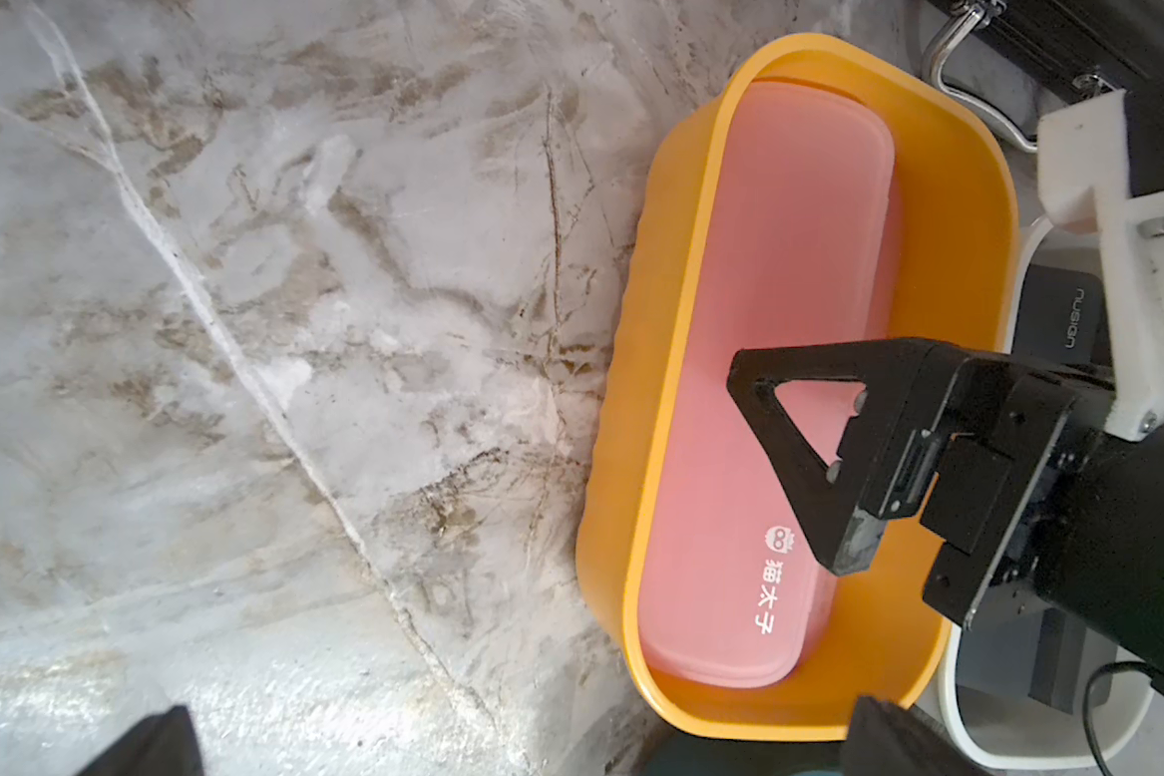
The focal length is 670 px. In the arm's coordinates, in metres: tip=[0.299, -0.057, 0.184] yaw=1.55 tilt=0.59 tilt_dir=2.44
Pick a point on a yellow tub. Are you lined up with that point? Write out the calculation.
Yellow tub: at (883, 647)
Spot straight below the gripper: (345, 495)
Error right in the image ≈ 0.226 m
Error up in the image ≈ -0.072 m
Image right, in the arm's axes = (cos(yaw), sin(yaw)) = (cos(1.55), sin(1.55)) = (0.021, 1.000)
Image up, in the arm's axes = (-sin(yaw), cos(yaw)) = (-1.000, 0.021)
Move = error right * image right + error up * image up = 0.226 * (0.021, 1.000) + (-0.072) * (-1.000, 0.021) = (0.077, 0.224) m
Target = tip + move = (0.299, -0.057) + (0.077, 0.224) = (0.376, 0.167) m
Length of the move = sqrt(0.077^2 + 0.224^2) = 0.237 m
Lined up (within 0.02 m)? 0.237 >= 0.02, so no
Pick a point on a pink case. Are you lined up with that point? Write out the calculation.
Pink case: at (803, 235)
Spot straight below the gripper: (345, 495)
Error right in the image ≈ 0.179 m
Error up in the image ≈ 0.096 m
Image right, in the arm's axes = (cos(yaw), sin(yaw)) = (cos(1.55), sin(1.55)) = (0.021, 1.000)
Image up, in the arm's axes = (-sin(yaw), cos(yaw)) = (-1.000, 0.021)
Move = error right * image right + error up * image up = 0.179 * (0.021, 1.000) + 0.096 * (-1.000, 0.021) = (-0.092, 0.181) m
Target = tip + move = (0.299, -0.057) + (-0.092, 0.181) = (0.207, 0.124) m
Length of the move = sqrt((-0.092)^2 + 0.181^2) = 0.203 m
Lined up (within 0.02 m)? 0.203 >= 0.02, so no
